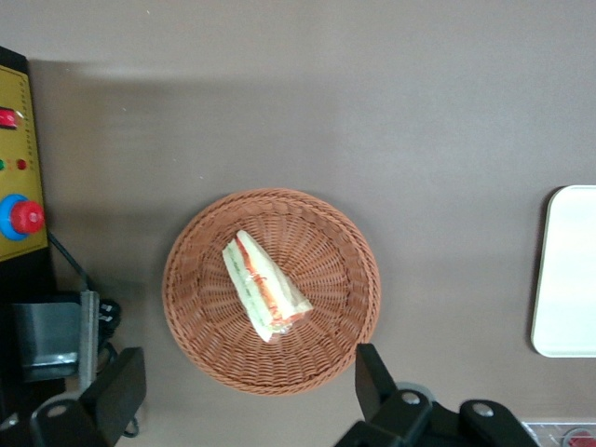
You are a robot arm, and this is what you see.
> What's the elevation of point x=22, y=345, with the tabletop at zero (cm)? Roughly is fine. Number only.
8
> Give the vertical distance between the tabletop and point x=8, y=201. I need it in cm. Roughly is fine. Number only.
7
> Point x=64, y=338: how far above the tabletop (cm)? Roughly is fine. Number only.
7
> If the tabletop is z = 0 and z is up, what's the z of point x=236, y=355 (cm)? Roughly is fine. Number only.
2
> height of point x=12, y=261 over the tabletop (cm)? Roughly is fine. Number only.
7
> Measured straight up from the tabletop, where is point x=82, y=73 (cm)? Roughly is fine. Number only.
0
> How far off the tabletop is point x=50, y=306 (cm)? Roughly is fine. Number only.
7
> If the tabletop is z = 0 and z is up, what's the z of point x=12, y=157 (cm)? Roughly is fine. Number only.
6
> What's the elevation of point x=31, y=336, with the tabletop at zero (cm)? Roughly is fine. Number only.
7
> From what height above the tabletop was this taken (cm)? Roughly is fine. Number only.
52
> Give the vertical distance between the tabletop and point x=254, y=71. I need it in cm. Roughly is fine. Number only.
0
